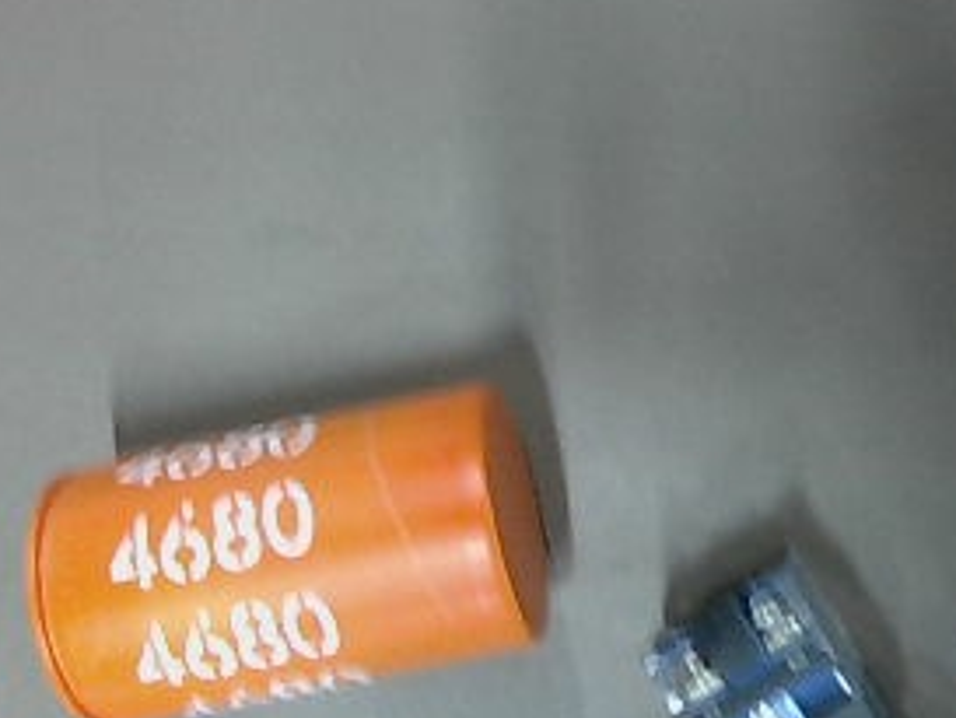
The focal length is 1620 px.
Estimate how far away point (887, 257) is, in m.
0.296
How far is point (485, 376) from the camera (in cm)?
30.2
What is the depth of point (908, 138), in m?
0.295
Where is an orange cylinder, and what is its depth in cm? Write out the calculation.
Pixel: (348, 548)
Edge pixels: (34, 613), (537, 505)
Size in the image = sqrt((537 - 34)^2 + (613 - 505)^2) = 514 px
Physical size ≈ 8.4 cm
Depth = focal length * physical size / size in the image = 1620 * 8.4 / 514 = 26.5 cm
